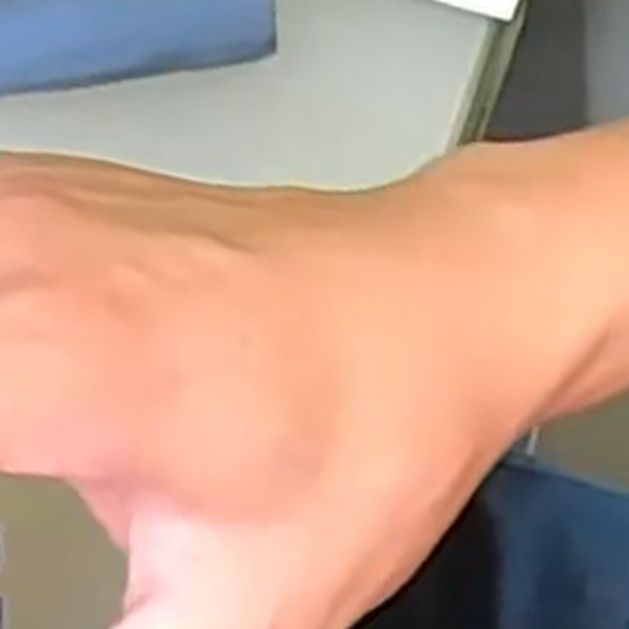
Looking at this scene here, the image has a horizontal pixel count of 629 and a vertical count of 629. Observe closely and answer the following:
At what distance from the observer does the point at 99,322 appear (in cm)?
21.5

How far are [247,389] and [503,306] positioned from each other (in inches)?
2.02

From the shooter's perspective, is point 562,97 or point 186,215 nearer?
point 186,215

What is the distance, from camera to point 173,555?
23.4 cm

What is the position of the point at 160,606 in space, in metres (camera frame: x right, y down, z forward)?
(-0.024, 0.046, 0.234)

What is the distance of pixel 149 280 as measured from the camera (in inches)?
8.82

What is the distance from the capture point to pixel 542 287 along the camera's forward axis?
0.258 m

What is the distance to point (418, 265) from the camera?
24.9 centimetres

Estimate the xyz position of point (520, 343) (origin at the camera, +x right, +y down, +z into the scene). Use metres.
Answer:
(0.035, 0.005, 0.252)

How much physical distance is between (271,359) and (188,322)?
14 millimetres

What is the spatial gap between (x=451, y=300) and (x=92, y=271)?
0.201 ft

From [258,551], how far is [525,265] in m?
0.069

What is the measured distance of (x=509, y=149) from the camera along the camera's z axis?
28.2cm

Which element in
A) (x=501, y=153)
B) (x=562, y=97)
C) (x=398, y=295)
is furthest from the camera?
(x=562, y=97)

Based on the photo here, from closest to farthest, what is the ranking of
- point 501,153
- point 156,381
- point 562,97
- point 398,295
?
point 156,381 → point 398,295 → point 501,153 → point 562,97

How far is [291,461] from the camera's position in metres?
0.229

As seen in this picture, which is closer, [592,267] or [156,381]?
[156,381]

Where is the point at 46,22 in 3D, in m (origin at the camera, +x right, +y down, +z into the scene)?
(-0.072, -0.079, 0.403)

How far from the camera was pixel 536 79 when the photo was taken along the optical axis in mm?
589

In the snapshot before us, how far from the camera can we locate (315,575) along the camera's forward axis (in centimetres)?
23.6

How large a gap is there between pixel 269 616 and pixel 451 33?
9.57 inches

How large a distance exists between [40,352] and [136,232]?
0.030 metres

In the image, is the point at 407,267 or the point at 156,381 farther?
the point at 407,267
